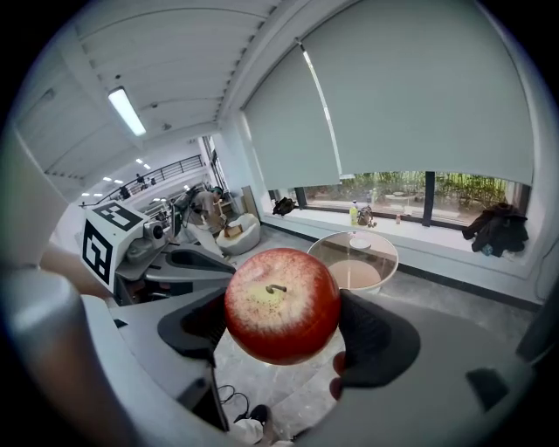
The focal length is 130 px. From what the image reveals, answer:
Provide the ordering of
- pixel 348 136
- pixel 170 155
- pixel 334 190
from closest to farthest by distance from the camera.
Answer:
pixel 348 136
pixel 334 190
pixel 170 155

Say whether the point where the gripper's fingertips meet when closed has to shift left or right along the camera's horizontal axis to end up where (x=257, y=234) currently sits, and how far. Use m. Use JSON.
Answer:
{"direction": "left", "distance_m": 0.463}

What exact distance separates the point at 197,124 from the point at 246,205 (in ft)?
9.026

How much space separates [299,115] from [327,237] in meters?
1.640

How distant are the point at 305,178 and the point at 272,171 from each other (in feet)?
2.755

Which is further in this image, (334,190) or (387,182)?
(334,190)

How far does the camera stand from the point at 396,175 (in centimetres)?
111.7

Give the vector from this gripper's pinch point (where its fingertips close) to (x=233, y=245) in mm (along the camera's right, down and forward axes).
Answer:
(-855, 333, 2181)

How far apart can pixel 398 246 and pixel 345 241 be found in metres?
0.592

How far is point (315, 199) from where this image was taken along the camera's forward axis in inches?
89.36

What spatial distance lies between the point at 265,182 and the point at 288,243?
148.8 cm

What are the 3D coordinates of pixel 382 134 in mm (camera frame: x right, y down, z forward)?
(957, -853, 923)

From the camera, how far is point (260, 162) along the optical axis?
2690mm

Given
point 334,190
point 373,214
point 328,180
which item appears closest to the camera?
point 373,214

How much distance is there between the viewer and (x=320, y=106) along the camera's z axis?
121.2 cm

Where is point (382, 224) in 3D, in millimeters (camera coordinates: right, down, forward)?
(1091, 3, 1223)

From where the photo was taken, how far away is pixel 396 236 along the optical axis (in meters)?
1.003

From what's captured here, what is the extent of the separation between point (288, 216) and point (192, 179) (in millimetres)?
7944

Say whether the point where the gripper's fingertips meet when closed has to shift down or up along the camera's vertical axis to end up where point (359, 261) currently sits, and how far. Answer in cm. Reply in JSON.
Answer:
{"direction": "down", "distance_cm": 20.2}

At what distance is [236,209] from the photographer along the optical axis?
4102 millimetres

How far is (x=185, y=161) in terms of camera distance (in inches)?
263.28

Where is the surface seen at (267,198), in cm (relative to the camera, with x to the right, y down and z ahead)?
(-32.5, -61.8, 309.2)

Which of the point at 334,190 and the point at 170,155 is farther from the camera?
the point at 170,155

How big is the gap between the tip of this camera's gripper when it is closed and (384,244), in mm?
1102

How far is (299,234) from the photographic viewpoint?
2334mm

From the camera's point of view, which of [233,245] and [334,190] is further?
[233,245]

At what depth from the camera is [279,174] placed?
7.749 feet
